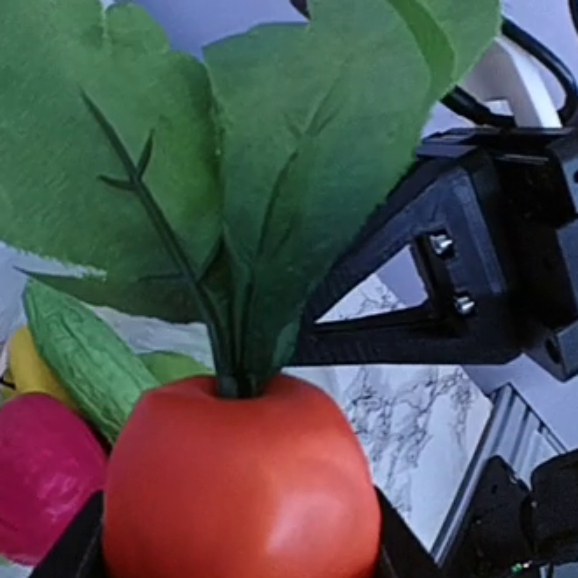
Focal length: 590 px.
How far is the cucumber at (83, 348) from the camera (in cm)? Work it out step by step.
True size ≈ 3.7 cm
Edges: (55, 374), (109, 326)
Apparent size = √((109 − 55)² + (374 − 326)²) = 72 px
Depth = focal length × true size ÷ apparent size = 590 × 3.7 ÷ 72 = 30.3 cm
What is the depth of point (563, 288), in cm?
14.0
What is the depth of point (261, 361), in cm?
8.2
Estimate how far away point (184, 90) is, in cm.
9.5
